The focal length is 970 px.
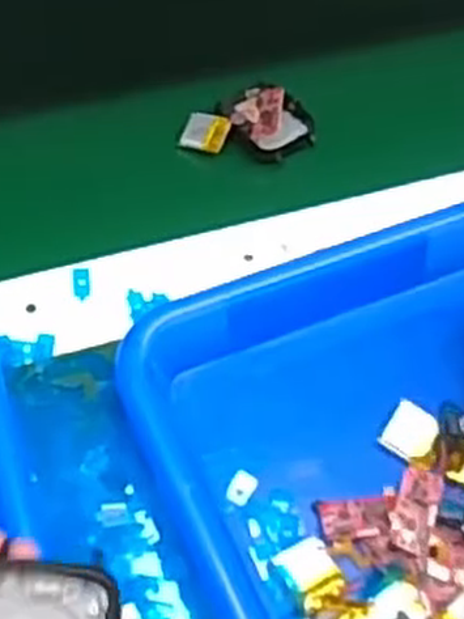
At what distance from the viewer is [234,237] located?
44.0 cm

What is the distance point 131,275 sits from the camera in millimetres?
422

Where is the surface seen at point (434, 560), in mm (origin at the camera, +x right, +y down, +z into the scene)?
(69, 85, 358)

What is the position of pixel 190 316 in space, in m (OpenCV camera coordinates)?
(-0.017, 0.002, 0.381)

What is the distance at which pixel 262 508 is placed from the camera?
1.214ft

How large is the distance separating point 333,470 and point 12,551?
163mm

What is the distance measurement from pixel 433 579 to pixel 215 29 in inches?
37.74

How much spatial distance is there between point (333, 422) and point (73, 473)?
0.103m

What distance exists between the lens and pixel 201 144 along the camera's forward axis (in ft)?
1.524

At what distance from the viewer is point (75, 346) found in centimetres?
40.1

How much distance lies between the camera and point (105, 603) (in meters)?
0.250

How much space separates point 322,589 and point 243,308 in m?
0.105

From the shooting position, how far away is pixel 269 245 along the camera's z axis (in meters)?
0.438

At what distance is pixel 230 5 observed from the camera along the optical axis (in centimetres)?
115.8

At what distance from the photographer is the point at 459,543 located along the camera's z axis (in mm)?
366

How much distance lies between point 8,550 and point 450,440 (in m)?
0.192

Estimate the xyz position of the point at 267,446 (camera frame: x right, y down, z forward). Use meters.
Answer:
(0.013, 0.051, 0.385)
